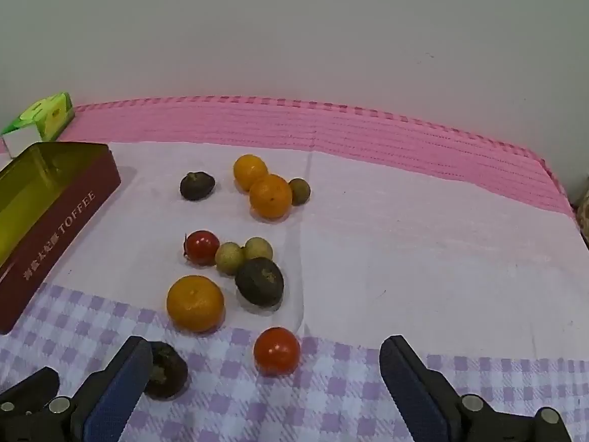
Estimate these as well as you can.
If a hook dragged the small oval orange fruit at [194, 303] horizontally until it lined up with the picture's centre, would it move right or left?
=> right
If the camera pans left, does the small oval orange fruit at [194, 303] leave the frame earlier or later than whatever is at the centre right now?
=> later
